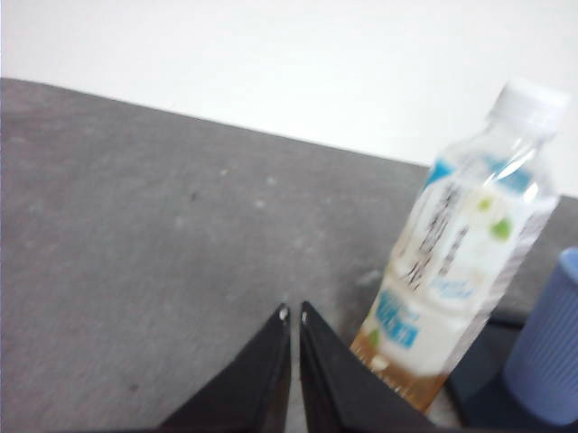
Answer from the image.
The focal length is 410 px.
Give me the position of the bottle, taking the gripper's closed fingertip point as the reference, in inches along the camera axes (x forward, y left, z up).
(2.8, -3.5, 1.4)
